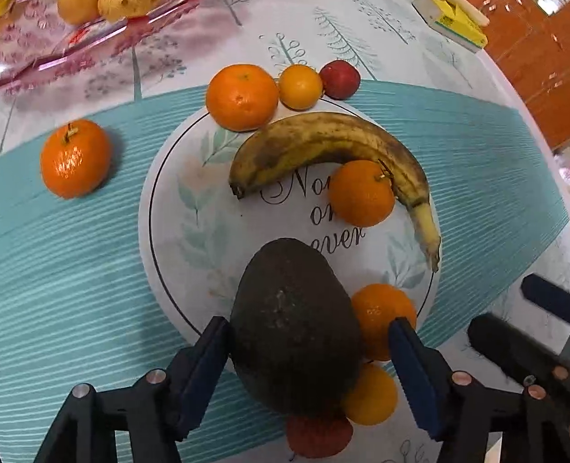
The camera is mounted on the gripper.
Q1. please estimate depth for the spot at pixel (364, 64)
No need to be exact. Tell me briefly.
A1. The camera is 24 centimeters from the spot at pixel (364, 64).

Q2. The spot at pixel (472, 209) vs the spot at pixel (185, 142), which is nearer the lens? Tell me briefly.
A2. Going with the spot at pixel (185, 142).

Q3. What is the true 3D distance from the spot at pixel (466, 183) to the spot at pixel (364, 64)? No need to be exact. Tell me briefly.
A3. 15 centimeters or so.

Q4. Distance from the spot at pixel (215, 236) to the spot at pixel (485, 56)? No need to be exact. Tell me briefly.
A4. Just about 68 centimeters.

